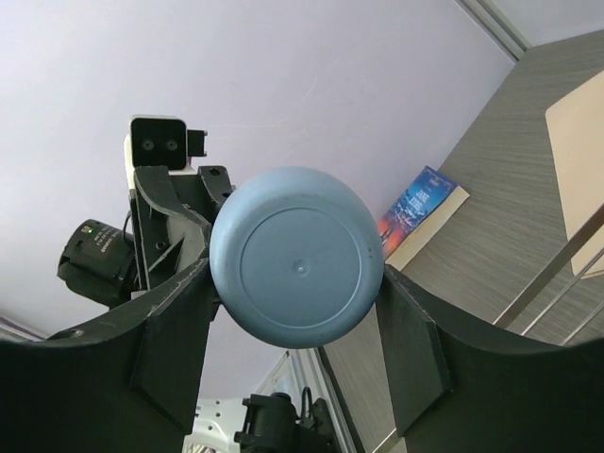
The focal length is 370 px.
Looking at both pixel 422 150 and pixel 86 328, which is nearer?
pixel 86 328

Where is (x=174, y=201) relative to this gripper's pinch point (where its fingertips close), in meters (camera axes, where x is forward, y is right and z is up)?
(0.079, -0.077, 0.033)

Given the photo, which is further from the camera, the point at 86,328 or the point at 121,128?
the point at 121,128

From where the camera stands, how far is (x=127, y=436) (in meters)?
0.075

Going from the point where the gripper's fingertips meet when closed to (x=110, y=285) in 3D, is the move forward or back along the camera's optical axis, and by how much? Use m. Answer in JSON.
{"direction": "forward", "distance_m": 0.149}

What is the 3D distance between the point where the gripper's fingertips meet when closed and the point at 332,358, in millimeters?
584

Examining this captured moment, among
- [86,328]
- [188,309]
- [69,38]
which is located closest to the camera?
[86,328]

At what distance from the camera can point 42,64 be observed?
0.605 meters

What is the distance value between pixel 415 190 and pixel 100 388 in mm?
698

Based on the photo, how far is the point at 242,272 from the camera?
117 millimetres

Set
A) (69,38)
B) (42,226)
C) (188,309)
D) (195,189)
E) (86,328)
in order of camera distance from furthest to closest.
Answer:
(42,226) > (69,38) > (195,189) > (188,309) > (86,328)

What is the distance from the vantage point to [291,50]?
661 millimetres

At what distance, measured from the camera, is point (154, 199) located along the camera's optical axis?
227 millimetres

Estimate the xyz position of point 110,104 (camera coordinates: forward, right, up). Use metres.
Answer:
(0.639, -0.336, 0.212)

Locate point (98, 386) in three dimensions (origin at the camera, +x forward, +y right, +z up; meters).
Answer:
(0.060, -0.034, -0.027)

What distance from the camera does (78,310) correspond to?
0.732 meters

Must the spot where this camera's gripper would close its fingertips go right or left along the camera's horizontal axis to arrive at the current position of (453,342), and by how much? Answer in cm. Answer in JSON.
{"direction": "right", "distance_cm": 3.2}

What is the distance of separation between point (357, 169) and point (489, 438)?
69.7 cm

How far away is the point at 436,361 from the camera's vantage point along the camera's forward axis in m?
0.080

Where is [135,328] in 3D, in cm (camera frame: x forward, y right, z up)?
(7.7, -3.5, -2.1)

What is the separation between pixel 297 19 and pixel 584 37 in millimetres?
467

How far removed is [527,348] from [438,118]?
0.751 metres

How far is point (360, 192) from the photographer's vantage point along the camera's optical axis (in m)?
0.754

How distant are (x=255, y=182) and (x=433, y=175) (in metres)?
0.618

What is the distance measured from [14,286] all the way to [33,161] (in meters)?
0.247

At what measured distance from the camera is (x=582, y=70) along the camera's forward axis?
1.784 ft

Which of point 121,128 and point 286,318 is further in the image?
point 121,128
